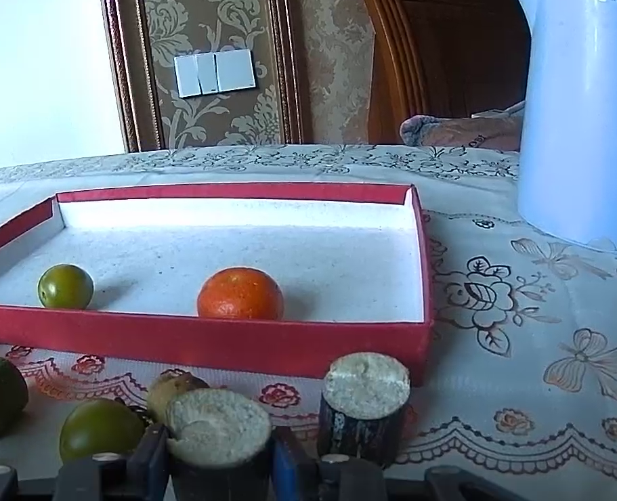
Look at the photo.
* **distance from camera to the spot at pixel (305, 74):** 1192 mm
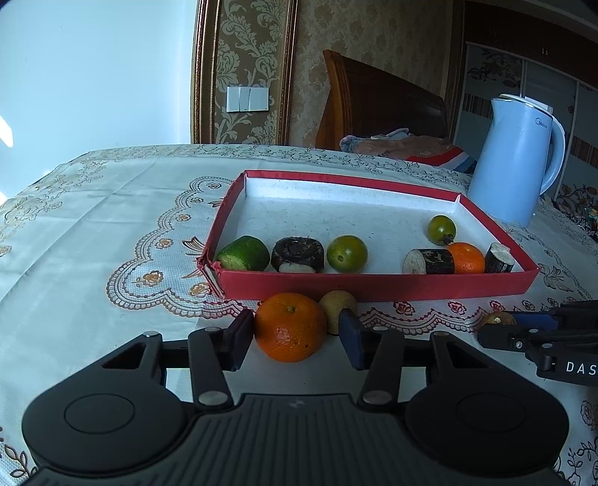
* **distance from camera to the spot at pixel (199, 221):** 291 mm
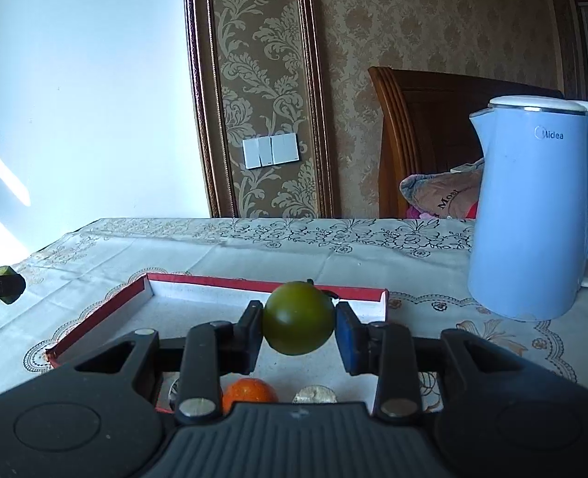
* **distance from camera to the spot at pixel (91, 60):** 800 mm
